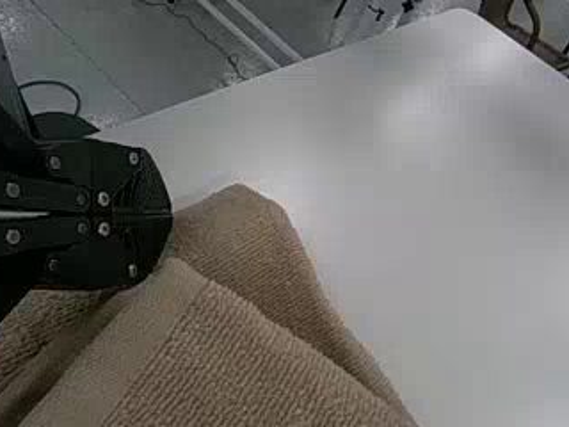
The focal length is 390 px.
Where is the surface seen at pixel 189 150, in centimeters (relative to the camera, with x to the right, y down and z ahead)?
(-6.5, -4.3, 26.6)

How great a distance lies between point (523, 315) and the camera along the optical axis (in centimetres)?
26.5

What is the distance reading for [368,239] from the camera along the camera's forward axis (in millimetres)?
265

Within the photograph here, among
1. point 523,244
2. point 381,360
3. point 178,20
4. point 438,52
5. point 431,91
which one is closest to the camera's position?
point 381,360

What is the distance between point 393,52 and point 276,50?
1428mm

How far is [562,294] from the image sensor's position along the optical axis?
0.289 meters

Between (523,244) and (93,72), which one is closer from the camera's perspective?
(523,244)

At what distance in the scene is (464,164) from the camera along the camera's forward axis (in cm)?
34.9

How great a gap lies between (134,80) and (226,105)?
135.1 centimetres

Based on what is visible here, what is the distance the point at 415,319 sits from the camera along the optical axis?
0.780 feet

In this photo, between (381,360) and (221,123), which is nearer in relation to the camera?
(381,360)

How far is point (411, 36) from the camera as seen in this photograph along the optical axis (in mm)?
478

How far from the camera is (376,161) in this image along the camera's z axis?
31.6 cm

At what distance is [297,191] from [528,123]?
0.333 meters

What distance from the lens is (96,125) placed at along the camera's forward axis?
4.248 ft

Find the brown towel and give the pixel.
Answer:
(248, 258)

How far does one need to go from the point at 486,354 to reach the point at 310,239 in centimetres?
13.3

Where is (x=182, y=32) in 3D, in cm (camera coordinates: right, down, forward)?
(-45.7, -80.9, 173.8)
